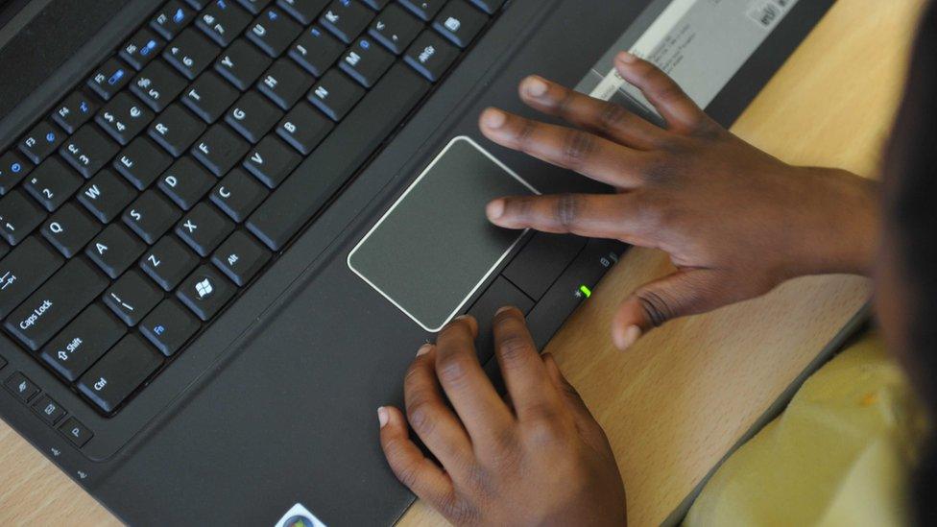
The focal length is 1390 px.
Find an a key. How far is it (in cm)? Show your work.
Position in the image: (119, 372)
Endpoints: (89, 398), (149, 347)
Apparent size = sqrt((149 - 89)^2 + (398 - 347)^2) = 79 px
Physical size: about 2.9 cm
Distance = focal length * physical size / apparent size = 1390 * 2.9 / 79 = 51.0 cm
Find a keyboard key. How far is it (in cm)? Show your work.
Position in the image: (337, 156)
Endpoints: (260, 239), (416, 74)
Apparent size = sqrt((416 - 260)^2 + (239 - 74)^2) = 227 px
Physical size: about 8.8 cm
Distance = focal length * physical size / apparent size = 1390 * 8.8 / 227 = 53.9 cm
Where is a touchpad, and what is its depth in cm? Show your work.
Position in the image: (441, 235)
Endpoints: (395, 304), (492, 156)
Apparent size = sqrt((492 - 395)^2 + (304 - 156)^2) = 177 px
Physical size: about 6.9 cm
Distance = focal length * physical size / apparent size = 1390 * 6.9 / 177 = 54.2 cm
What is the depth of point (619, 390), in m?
0.55
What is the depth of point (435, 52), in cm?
54.7
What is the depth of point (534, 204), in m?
0.53
